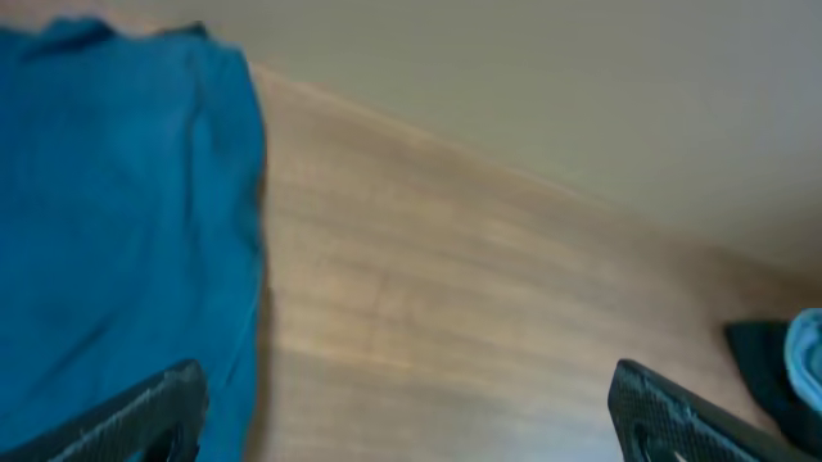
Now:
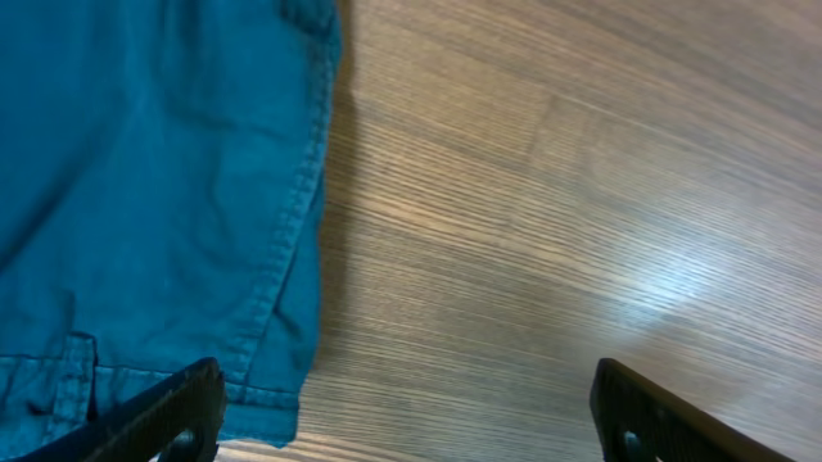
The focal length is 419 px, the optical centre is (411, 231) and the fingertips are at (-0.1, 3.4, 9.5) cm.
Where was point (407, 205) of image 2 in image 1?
[307, 341]
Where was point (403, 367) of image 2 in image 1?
[314, 450]
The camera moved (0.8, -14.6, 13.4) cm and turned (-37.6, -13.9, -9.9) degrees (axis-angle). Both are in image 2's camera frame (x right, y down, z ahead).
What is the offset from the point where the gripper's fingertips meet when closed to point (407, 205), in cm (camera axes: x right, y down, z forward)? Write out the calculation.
Match in image 1: (307, 341)
Lens distortion: small
Without the rotation = (307, 341) rotated by (37.6, 13.9, 9.9) degrees = (418, 43)
Parallax in y = 43 - 205 = -162 px
Pixels from centre = 43 - 231 = -188 px
Depth = (focal length * move down - pixels from centre * move ahead) / parallax = (419 * (-14.6) - (-188) * 13.4) / (-162) = (-6117.4 - (-2519.2)) / (-162) = -3598.2 / (-162) = 22.2 cm
Right of the camera = (x - centre x) * depth / focal length = (407 - 411) * 22.2 / 419 = -0.2 cm
Down from the camera = (y - centre y) * depth / focal length = (205 - 231) * 22.2 / 419 = -1.4 cm
Offset = (right, down, depth) - fingertips = (-0.2, -1.4, 22.2) - (-0.1, 3.4, 9.5) = (-0.1, -4.8, 12.7) cm
Would the fingertips close on that exact spot? no
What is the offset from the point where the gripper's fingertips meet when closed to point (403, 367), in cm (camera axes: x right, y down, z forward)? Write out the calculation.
Match in image 1: (314, 450)
Lens distortion: small
Without the rotation = (314, 450) rotated by (37.6, 13.9, 9.9) degrees = (415, 147)
Parallax in y = 147 - 367 = -220 px
Pixels from centre = 147 - 231 = -84 px
Depth = (focal length * move down - pixels from centre * move ahead) / parallax = (419 * (-14.6) - (-84) * 13.4) / (-220) = (-6117.4 - (-1125.6)) / (-220) = -4991.8 / (-220) = 22.7 cm
Right of the camera = (x - centre x) * depth / focal length = (403 - 411) * 22.7 / 419 = -0.4 cm
Down from the camera = (y - centre y) * depth / focal length = (367 - 231) * 22.7 / 419 = 7.4 cm
Offset = (right, down, depth) - fingertips = (-0.4, 7.4, 22.7) - (-0.1, 3.4, 9.5) = (-0.3, 4.0, 13.2) cm
Would the fingertips close on that exact spot? no
